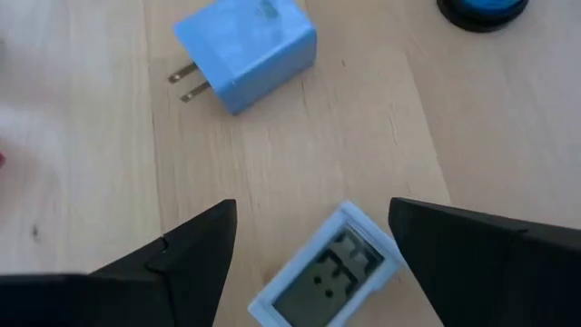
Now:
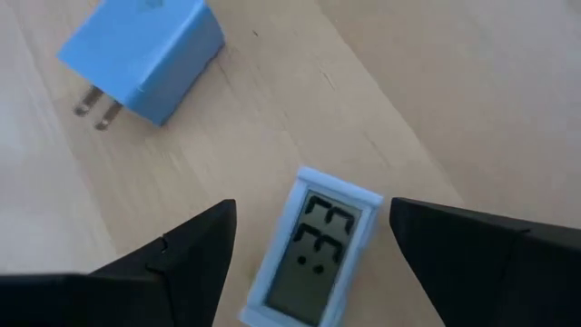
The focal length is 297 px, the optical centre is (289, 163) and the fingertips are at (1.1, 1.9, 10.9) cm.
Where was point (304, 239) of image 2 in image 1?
[326, 263]
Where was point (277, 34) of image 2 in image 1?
[362, 70]
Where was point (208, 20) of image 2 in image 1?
[310, 40]
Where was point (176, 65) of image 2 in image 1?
[268, 72]
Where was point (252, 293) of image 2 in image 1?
[264, 293]
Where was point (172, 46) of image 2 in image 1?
[273, 55]
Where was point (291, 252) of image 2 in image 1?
[311, 270]
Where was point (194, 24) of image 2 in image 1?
[298, 41]
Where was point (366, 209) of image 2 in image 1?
[388, 259]
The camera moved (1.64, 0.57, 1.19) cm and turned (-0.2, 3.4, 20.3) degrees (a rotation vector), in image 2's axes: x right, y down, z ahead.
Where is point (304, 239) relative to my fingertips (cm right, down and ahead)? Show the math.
In image 1: (326, 263)
Lens distortion: small
With the camera's turn undone = (326, 263) rotated by (0.2, -3.4, -20.3) degrees = (340, 245)
Disparity in x = 340 - 304 = 36 px
Pixels from centre = 340 - 289 = 51 px
Depth = (focal length × move right - pixels from centre × move ahead) / disparity = (297 × 1.64 - 51 × 1.19) / 36 = (487.08 - 60.69) / 36 = 426.39 / 36 = 11.8 cm
Right of the camera = (x - centre x) × depth / focal length = (304 - 289) × 11.8 / 297 = 0.6 cm
Down from the camera = (y - centre y) × depth / focal length = (239 - 163) × 11.8 / 297 = 3.0 cm
From the fingertips = (right, down, depth) - fingertips = (0.6, 3.0, 11.8) - (1.1, 1.9, 10.9) = (-0.5, 1.1, 0.9) cm
Is that point where the fingertips would close? maybe
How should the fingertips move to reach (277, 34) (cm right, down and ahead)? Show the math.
In image 1: (362, 70)
Lens distortion: small
With the camera's turn undone = (362, 70) rotated by (0.2, -3.4, -20.3) degrees = (308, 53)
Disparity in x = 308 - 277 = 31 px
Pixels from centre = 308 - 289 = 19 px
Depth = (focal length × move right - pixels from centre × move ahead) / disparity = (297 × 1.64 - 19 × 1.19) / 31 = (487.08 - 22.61) / 31 = 464.47 / 31 = 15.0 cm
Right of the camera = (x - centre x) × depth / focal length = (277 - 289) × 15.0 / 297 = -0.6 cm
Down from the camera = (y - centre y) × depth / focal length = (34 - 163) × 15.0 / 297 = -6.5 cm
From the fingertips = (right, down, depth) - fingertips = (-0.6, -6.5, 15.0) - (1.1, 1.9, 10.9) = (-1.7, -8.4, 4.1) cm
Is that point where the fingertips would close? no
